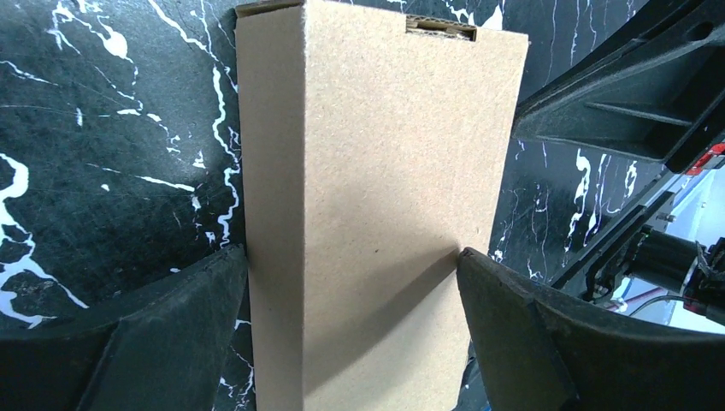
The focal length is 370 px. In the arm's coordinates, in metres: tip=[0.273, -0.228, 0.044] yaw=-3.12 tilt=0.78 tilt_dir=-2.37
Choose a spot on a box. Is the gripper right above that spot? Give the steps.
Box: at (379, 89)
Where the gripper would land: (349, 253)
Error right in the image ≈ -0.010 m, after correcting for the viewing angle (in raw pixels, the point is right of the landing spot)
Error up in the image ≈ 0.064 m
Image right, in the arm's axes = (cos(yaw), sin(yaw)) = (cos(-3.12), sin(-3.12)) = (-1.000, -0.022)
Image up, in the arm's axes = (-sin(yaw), cos(yaw)) = (0.022, -1.000)
Move = error right · image right + error up · image up = -0.010 · (-1.000, -0.022) + 0.064 · (0.022, -1.000) = (0.011, -0.064) m
Goal = tip + move = (0.273, -0.228) + (0.011, -0.064) = (0.284, -0.292) m
Distance to move = √(0.011² + (-0.064)²) = 0.065 m
Lined up (within 0.02 m)? 0.065 ≥ 0.02, so no
